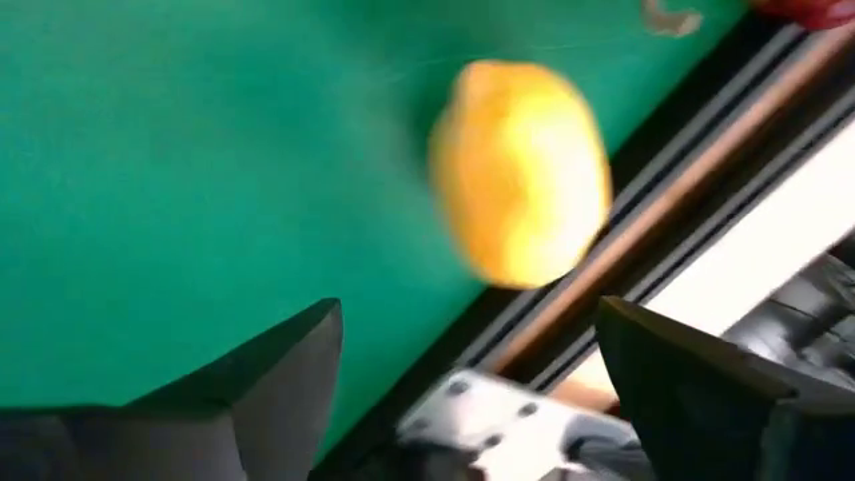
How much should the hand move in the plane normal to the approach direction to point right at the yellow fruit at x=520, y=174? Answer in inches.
0.6 right, 1.1 up
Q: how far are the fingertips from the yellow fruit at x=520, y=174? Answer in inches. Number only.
1.9
